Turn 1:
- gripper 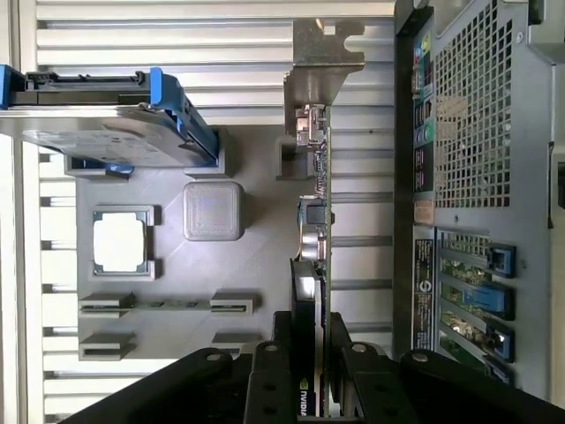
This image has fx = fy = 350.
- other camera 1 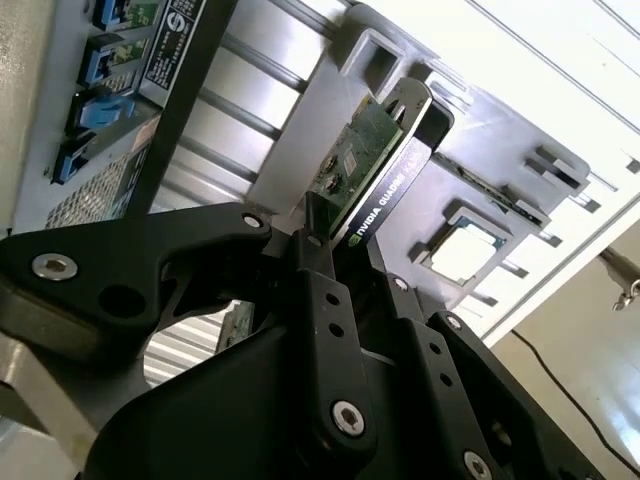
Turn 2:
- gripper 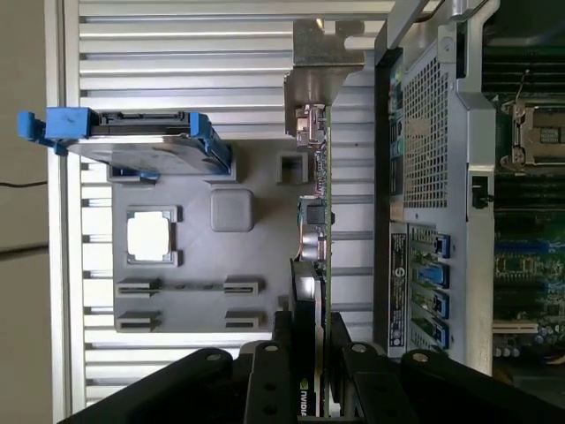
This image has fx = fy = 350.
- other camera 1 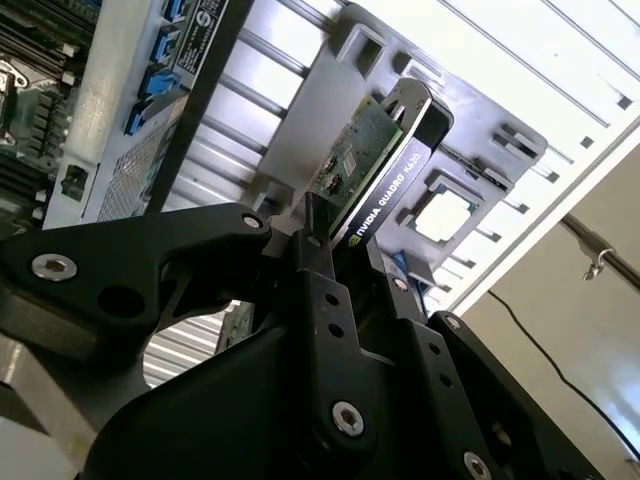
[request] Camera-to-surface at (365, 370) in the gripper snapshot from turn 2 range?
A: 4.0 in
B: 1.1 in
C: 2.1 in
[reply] A
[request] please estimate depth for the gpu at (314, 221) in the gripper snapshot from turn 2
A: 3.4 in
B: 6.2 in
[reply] B
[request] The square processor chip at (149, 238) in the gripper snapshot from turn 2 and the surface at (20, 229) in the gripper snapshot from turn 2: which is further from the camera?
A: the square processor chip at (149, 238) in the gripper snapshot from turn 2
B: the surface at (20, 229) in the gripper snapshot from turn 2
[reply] B
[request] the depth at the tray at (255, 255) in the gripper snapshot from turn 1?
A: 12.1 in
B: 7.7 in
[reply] A
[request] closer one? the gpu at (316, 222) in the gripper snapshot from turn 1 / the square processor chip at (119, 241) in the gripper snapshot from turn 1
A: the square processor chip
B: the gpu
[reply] B
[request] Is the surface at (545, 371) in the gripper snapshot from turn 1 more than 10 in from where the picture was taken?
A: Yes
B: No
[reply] B
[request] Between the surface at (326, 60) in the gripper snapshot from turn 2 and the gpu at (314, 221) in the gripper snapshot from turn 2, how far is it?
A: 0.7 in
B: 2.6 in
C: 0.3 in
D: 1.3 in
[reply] B
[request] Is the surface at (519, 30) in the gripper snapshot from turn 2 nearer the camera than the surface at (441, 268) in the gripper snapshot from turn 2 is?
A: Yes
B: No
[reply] B
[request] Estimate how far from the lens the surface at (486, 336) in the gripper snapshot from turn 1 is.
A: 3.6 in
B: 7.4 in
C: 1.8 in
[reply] B
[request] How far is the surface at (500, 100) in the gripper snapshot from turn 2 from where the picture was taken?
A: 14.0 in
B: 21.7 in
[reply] A
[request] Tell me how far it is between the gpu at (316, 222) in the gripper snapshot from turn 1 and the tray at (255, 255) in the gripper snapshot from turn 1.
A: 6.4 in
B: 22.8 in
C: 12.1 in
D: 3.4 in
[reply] A
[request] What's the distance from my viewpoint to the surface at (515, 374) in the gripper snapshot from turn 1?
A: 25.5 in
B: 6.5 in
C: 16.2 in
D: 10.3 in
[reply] B
